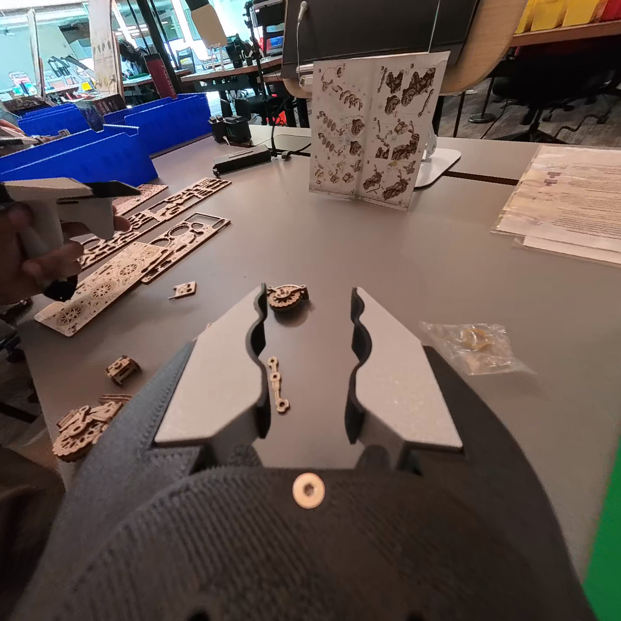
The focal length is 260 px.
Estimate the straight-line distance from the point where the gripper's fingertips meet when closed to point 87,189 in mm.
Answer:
224

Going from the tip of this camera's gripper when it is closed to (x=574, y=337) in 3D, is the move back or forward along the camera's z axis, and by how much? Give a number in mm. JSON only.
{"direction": "forward", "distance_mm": 53}

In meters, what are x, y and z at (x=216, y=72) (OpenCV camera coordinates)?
(-0.792, -2.007, 2.195)

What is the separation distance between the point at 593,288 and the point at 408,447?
29.2 cm

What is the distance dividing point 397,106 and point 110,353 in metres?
0.442

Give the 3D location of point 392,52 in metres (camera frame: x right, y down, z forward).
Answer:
(0.101, -0.318, 0.322)

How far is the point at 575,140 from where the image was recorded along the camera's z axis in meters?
2.076

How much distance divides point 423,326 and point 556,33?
5.258ft

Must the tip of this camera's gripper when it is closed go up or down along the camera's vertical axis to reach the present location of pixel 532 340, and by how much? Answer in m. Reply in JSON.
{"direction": "down", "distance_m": 0.039}

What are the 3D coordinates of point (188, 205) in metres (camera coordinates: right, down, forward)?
(-0.235, -0.201, 0.500)

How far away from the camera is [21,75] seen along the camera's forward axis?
14.445 feet

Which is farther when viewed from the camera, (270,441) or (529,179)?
(529,179)

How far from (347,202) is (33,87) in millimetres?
7347

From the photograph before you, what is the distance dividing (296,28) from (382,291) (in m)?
0.439

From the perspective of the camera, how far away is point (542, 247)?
0.919 ft

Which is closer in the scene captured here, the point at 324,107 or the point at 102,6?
the point at 324,107

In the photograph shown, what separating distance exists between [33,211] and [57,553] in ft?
1.038

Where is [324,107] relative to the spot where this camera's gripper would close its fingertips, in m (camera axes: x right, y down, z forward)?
(0.020, -0.276, 0.220)

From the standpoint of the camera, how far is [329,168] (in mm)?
411

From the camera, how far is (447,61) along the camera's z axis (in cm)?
28.2

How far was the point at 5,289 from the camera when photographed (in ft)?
0.879

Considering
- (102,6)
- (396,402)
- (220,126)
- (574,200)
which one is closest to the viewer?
(396,402)

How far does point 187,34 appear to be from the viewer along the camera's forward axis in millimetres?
4910

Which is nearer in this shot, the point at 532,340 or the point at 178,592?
the point at 178,592

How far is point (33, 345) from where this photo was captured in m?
0.298

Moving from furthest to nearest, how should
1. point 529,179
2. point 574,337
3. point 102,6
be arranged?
1. point 102,6
2. point 529,179
3. point 574,337

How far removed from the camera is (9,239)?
0.823 ft
